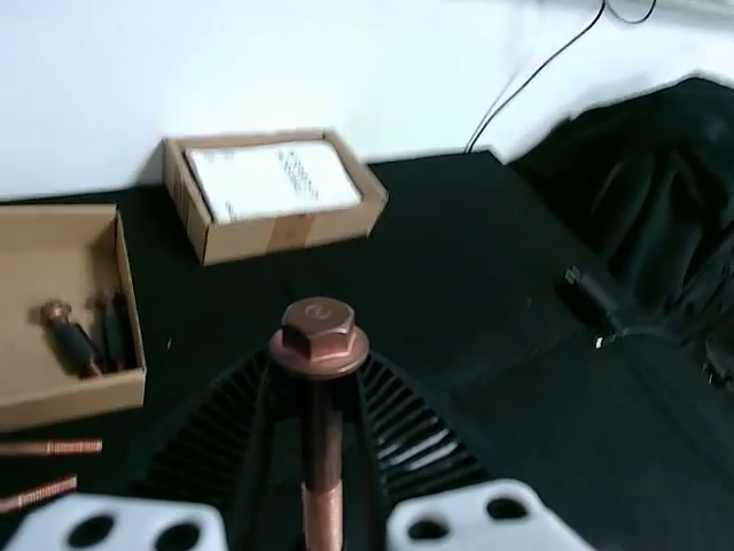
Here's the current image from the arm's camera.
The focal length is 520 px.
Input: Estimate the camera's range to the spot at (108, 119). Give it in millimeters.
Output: ~432 millimeters
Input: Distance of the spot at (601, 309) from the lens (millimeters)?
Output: ~556 millimeters
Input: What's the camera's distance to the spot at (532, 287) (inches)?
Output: ~22.3 inches
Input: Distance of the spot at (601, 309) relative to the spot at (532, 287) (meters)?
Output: ~0.074 meters
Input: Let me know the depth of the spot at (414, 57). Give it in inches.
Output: ~21.5 inches
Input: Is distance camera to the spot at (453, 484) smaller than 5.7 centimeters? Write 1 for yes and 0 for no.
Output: 0
